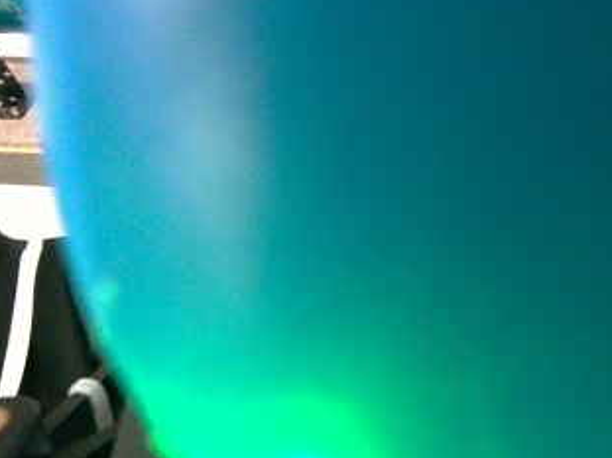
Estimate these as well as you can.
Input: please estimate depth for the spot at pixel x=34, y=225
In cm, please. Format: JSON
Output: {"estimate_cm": 135}
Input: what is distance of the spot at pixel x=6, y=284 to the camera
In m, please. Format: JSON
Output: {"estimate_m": 0.35}
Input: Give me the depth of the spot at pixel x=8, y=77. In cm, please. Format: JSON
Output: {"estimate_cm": 179}
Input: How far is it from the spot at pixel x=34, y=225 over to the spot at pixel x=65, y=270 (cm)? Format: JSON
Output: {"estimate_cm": 116}
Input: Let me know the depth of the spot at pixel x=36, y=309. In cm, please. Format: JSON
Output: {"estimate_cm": 34}
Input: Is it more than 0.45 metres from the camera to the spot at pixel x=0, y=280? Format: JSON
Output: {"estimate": false}
